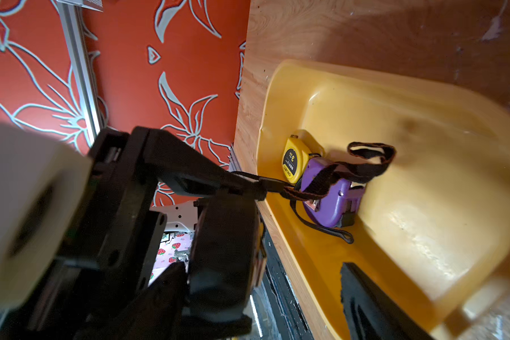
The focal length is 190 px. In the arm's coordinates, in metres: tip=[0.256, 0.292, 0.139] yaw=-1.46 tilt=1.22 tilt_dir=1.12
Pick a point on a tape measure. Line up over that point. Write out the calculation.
Tape measure: at (297, 153)
Going straight down, the gripper lands at: (267, 274)
Offset right in the picture ≈ -0.128 m (measured in the arm's xy plane; from this camera angle, the point appears right of the landing spot)
Offset up in the picture ≈ 0.076 m
Picture right, in the arm's axes = (cos(yaw), sin(yaw)) = (cos(-1.46), sin(-1.46)) = (0.111, -0.994)
Picture up, in the arm's axes = (-sin(yaw), cos(yaw)) = (0.994, 0.111)
Move = offset right · picture right + offset up · picture up = -0.128 · (0.111, -0.994) + 0.076 · (0.994, 0.111) = (0.061, 0.136) m
Goal = tip + move = (0.256, 0.292) + (0.061, 0.136) = (0.317, 0.428) m
Length of the move = √(0.061² + 0.136²) = 0.149 m
Lined up to begin with (within 0.02 m)? 0.149 ≥ 0.02, so no
